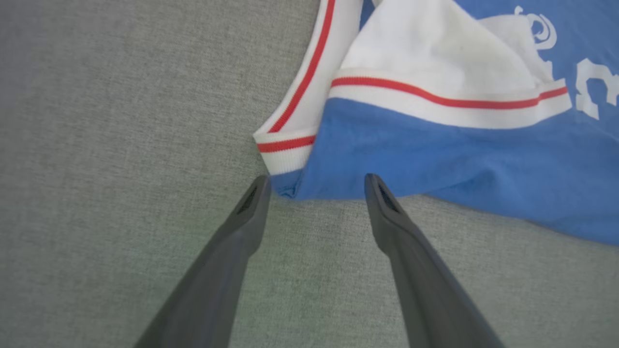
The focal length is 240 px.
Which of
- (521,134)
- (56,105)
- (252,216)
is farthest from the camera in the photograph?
(521,134)

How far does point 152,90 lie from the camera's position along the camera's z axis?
0.394ft

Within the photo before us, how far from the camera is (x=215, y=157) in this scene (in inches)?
4.77

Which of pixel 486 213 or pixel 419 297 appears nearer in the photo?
pixel 419 297

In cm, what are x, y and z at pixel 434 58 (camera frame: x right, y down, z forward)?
(7.3, -6.3, 13.6)

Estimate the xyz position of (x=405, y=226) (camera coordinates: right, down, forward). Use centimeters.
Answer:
(3.2, 2.0, 7.7)

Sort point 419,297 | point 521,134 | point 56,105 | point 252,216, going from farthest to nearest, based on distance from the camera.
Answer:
point 521,134 → point 56,105 → point 252,216 → point 419,297

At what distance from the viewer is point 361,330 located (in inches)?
4.99

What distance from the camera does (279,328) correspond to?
119 millimetres

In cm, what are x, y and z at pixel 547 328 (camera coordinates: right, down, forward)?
(16.1, 11.0, 14.6)

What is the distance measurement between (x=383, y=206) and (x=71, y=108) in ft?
0.511

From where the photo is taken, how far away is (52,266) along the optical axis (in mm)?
106

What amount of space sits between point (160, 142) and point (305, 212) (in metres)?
0.082

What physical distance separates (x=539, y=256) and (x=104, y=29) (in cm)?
29.3

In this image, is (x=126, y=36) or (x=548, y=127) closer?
(x=126, y=36)

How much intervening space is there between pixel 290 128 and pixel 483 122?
11.4 centimetres

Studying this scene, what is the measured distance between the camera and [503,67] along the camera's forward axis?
13.3 cm

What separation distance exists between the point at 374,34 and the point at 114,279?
0.602 ft

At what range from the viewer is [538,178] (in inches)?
5.54

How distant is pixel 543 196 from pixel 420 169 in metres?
0.084

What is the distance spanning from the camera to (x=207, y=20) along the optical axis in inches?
5.08

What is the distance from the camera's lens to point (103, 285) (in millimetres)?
109

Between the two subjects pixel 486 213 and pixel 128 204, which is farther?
pixel 486 213
